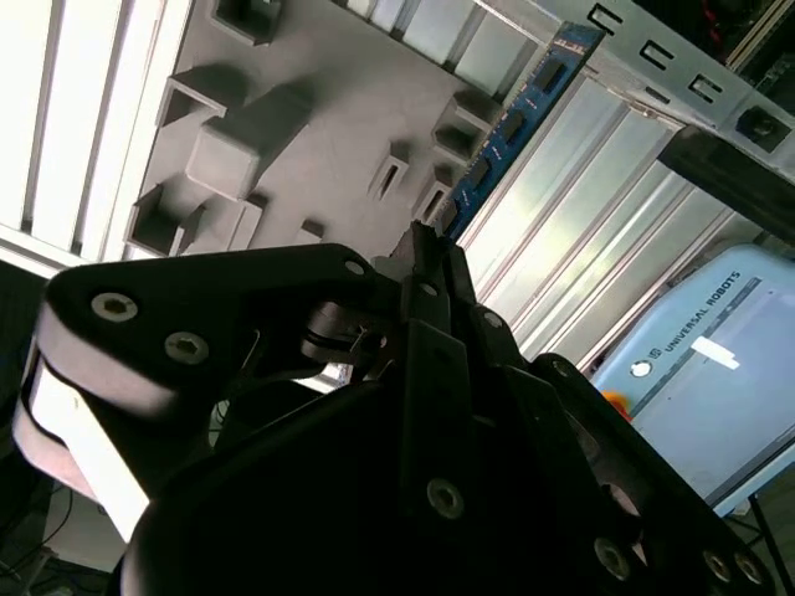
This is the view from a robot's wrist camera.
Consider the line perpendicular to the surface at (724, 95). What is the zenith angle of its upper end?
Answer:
~2 degrees
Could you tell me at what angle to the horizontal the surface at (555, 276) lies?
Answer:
~0 degrees
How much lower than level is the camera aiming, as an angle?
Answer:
~57 degrees
